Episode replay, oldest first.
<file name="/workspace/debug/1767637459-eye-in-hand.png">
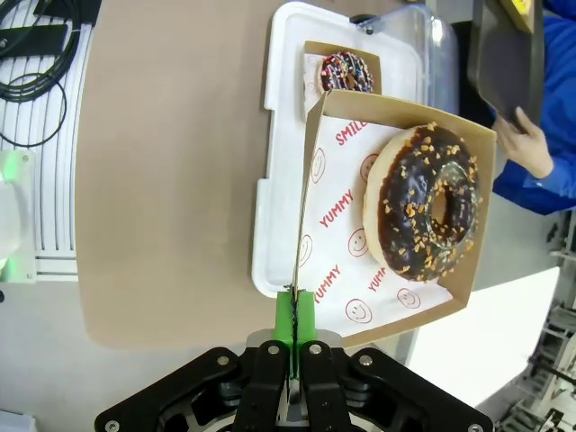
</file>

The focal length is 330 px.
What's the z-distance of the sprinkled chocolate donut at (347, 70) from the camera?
Roughly 45.4 cm
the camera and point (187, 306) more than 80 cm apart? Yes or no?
No
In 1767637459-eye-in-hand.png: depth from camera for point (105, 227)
Roughly 39.3 cm
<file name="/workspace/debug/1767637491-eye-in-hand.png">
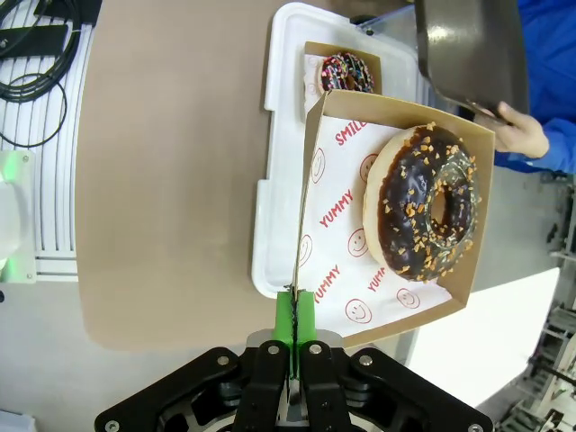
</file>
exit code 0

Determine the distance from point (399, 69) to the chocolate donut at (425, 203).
Roughly 47.9 cm
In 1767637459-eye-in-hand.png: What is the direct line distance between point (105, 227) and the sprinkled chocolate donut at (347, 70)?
Roughly 41.5 cm
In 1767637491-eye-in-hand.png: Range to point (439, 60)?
Roughly 30.9 cm
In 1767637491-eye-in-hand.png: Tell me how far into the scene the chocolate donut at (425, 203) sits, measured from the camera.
Roughly 15.9 cm
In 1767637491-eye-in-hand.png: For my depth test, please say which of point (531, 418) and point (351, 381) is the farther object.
Point (531, 418)
